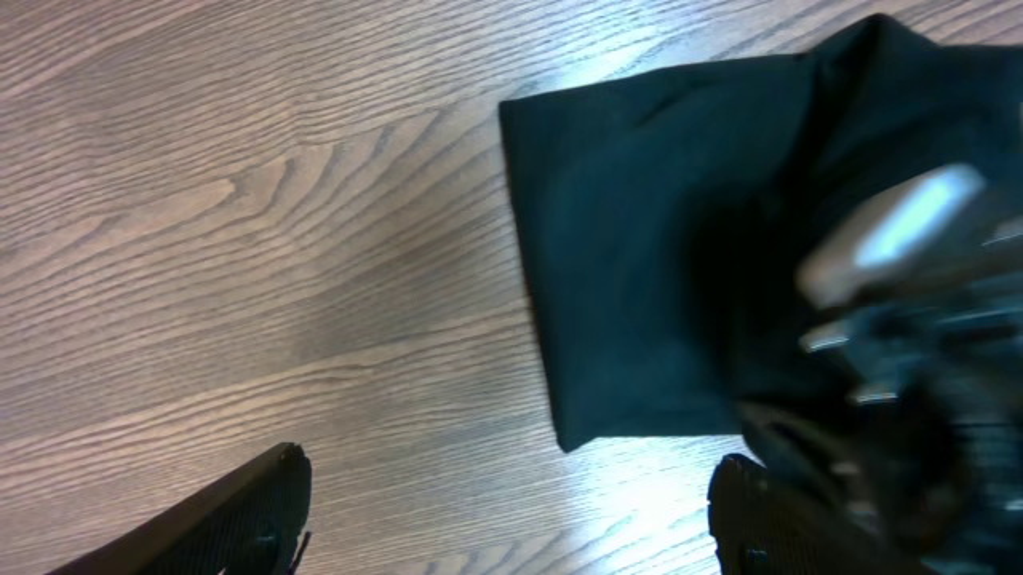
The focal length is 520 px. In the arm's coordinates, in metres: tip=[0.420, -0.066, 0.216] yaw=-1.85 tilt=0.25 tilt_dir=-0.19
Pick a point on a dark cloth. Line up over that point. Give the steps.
Dark cloth: pixel (691, 168)
Where the gripper would land: (520, 269)
Gap right in the image: about 0.096 m
Gap up in the image: about 0.061 m
Image right, in the arm's axes = (cos(yaw), sin(yaw)) = (cos(-1.85), sin(-1.85)) = (-0.276, -0.961)
Image up, in the arm's axes = (-sin(yaw), cos(yaw)) = (0.961, -0.276)
Move = gap right * image right + gap up * image up = 0.096 * (-0.276, -0.961) + 0.061 * (0.961, -0.276) = (0.032, -0.109) m
Goal = tip + move = (0.420, -0.066) + (0.032, -0.109) = (0.452, -0.175) m
Distance to move = sqrt(0.032^2 + (-0.109)^2) = 0.114 m
Lined up already (within 0.02 m)? 0.114 >= 0.02, so no
